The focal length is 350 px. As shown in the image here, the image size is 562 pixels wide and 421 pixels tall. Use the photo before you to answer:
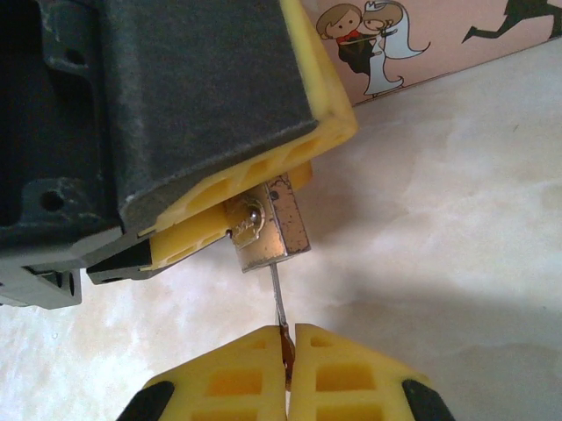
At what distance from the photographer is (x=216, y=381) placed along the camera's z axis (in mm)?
69

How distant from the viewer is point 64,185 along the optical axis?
0.166ft

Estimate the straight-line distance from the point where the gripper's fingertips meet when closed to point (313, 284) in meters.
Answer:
0.027

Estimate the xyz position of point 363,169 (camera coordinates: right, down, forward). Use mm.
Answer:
(29, -16, 122)

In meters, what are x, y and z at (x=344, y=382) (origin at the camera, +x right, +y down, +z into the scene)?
(0.013, 0.035, 0.071)

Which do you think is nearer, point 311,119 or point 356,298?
point 311,119

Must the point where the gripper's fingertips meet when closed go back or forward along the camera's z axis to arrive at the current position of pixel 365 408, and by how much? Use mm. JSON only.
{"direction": "back", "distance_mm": 35}

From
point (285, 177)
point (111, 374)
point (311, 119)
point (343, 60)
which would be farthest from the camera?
point (111, 374)

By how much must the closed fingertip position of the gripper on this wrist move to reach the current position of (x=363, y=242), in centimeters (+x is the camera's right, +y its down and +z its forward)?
(2.6, -2.6, 1.8)

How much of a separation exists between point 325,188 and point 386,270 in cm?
4.0

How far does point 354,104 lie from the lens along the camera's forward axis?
0.132 m

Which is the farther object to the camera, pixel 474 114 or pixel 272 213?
pixel 474 114

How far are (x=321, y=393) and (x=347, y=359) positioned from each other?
0.54 inches

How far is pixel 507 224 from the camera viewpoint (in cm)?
8.8

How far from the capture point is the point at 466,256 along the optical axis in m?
0.091

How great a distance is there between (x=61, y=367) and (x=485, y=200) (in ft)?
0.727

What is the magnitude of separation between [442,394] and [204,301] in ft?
0.310

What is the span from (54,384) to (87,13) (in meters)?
0.204

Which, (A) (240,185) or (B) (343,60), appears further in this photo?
(B) (343,60)

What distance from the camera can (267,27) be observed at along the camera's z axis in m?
0.067

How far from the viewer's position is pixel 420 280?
0.315 ft

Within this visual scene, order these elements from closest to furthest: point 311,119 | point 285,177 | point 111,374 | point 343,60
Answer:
point 311,119, point 285,177, point 343,60, point 111,374

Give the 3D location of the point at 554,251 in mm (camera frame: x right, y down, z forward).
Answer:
(64, 9, 80)

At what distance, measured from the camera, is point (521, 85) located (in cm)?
10.0

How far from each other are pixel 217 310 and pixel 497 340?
3.77 inches

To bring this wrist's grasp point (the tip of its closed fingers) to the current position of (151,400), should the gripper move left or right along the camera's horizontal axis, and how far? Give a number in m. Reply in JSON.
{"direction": "left", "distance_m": 0.023}

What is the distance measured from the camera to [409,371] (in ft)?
0.220
